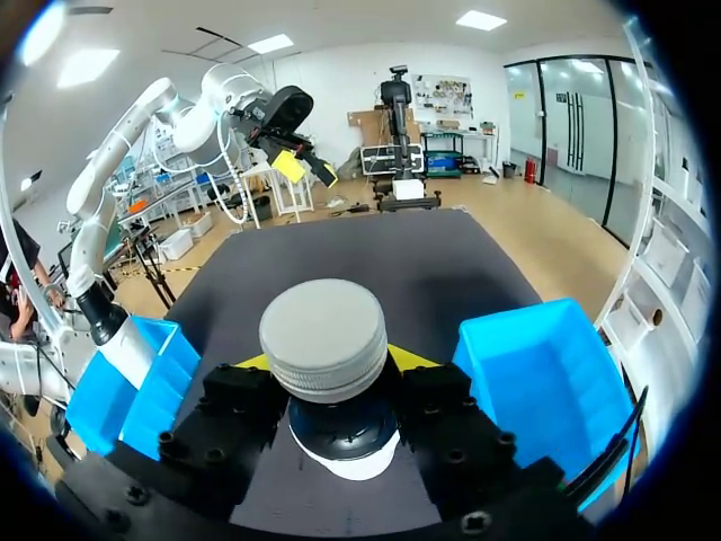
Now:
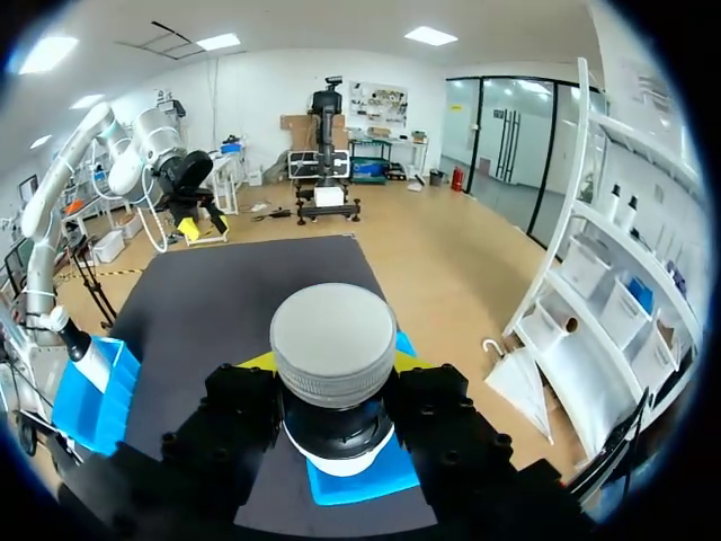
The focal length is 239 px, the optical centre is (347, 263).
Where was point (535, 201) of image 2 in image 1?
[608, 190]
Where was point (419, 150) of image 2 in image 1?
[490, 142]
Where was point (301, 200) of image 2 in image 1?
[379, 194]
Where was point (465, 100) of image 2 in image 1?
[526, 87]
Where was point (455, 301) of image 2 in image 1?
[544, 296]
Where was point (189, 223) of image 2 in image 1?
[289, 159]
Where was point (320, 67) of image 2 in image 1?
[377, 61]
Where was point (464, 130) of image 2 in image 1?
[531, 118]
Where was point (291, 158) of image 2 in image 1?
[364, 154]
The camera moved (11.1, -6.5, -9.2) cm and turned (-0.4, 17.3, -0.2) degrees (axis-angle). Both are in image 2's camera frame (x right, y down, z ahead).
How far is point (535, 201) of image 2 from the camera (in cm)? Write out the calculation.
In image 1: (608, 190)
Lens distortion: too large to triangulate
Estimated depth: about 245.6 cm
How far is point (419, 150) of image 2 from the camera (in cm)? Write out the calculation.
In image 1: (490, 142)
Lens distortion: too large to triangulate
Estimated depth: about 419.8 cm
